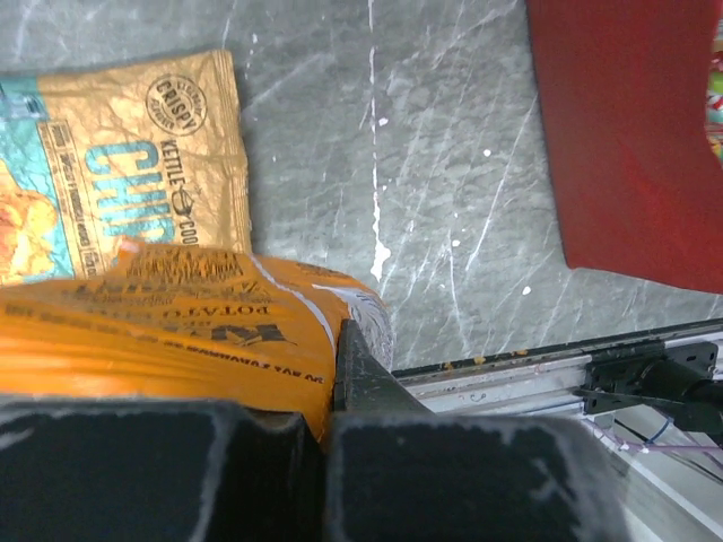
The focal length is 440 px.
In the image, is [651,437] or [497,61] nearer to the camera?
[497,61]

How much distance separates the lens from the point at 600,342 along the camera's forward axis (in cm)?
54.1

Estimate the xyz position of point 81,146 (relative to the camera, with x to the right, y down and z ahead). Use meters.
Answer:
(-0.215, -0.099, 0.339)

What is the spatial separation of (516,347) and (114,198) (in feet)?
1.421

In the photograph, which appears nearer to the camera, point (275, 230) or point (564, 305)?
point (275, 230)

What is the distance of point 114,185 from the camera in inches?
13.77

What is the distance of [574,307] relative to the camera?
51.5 cm

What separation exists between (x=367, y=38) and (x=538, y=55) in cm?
16.3

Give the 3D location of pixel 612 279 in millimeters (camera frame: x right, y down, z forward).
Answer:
(298, 7, 519)

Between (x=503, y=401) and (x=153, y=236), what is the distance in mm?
418

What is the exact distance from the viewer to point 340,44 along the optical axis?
381 mm

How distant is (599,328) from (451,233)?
238mm

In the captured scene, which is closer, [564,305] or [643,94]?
[643,94]

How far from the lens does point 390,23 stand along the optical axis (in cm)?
38.7

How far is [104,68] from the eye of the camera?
343mm

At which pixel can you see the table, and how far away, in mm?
[311,169], 401 mm

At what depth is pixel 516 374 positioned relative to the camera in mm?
517

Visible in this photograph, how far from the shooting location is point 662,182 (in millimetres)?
290
